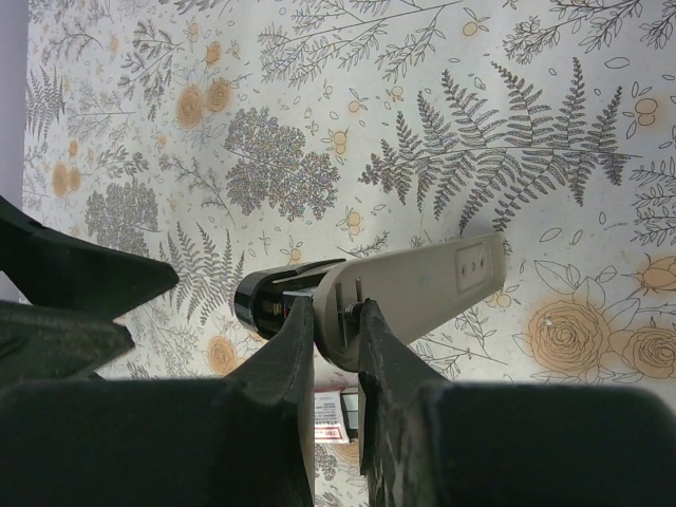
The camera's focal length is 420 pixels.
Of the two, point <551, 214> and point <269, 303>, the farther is point <551, 214>.
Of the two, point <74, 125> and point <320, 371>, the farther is point <74, 125>.
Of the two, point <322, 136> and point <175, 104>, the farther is point <175, 104>.
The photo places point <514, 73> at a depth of 234 mm.
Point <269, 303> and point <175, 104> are 321 mm apart.
